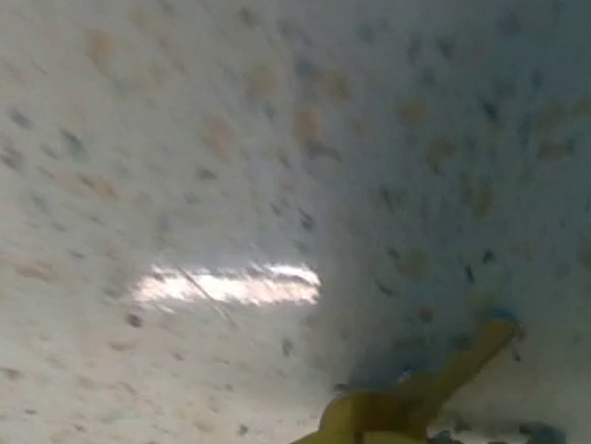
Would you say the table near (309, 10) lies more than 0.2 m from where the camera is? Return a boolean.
false

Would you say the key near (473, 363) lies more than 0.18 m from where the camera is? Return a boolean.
false

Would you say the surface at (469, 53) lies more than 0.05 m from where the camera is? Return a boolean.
true

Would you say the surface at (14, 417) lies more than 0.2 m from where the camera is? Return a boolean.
false

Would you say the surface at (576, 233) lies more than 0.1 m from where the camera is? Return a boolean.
false

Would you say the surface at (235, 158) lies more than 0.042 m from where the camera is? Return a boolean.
true

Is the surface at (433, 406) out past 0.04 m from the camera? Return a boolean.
true

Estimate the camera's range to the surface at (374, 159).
0.087 m

